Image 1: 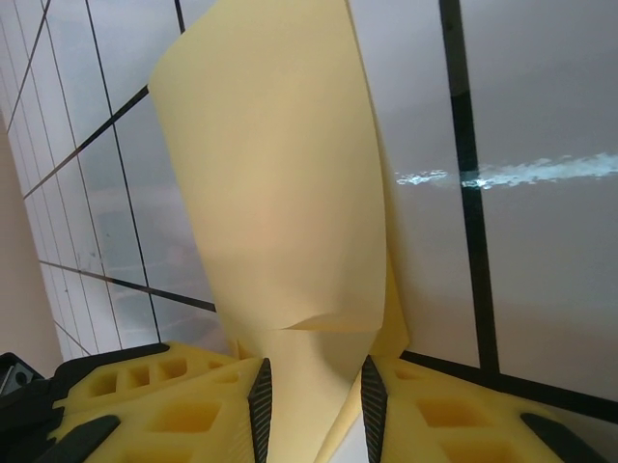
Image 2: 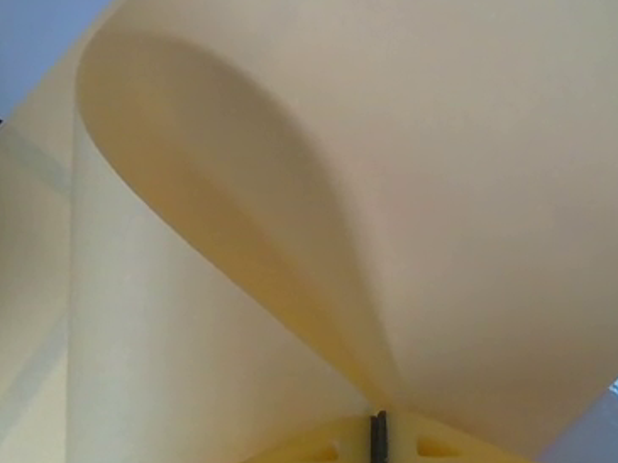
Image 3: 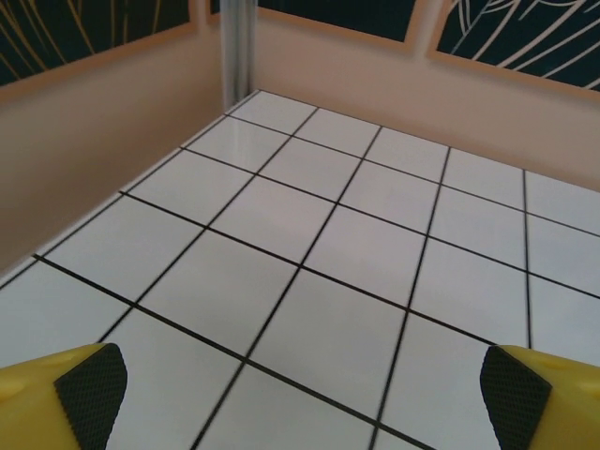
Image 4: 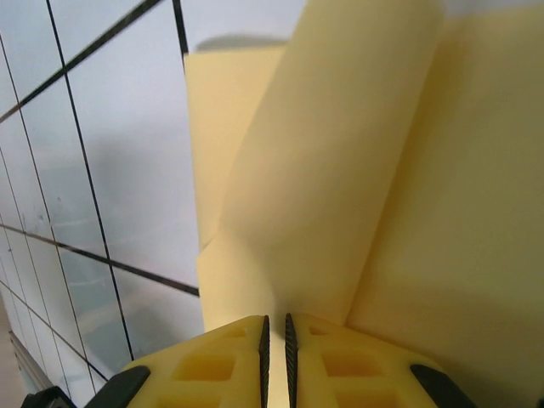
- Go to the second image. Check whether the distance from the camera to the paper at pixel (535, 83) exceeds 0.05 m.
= Yes
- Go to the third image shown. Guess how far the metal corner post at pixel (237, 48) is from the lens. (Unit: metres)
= 0.535
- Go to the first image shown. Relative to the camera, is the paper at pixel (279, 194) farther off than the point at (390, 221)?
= Yes
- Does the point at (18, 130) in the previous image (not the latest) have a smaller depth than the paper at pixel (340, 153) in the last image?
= No
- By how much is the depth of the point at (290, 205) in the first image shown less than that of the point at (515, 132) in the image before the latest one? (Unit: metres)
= 0.371
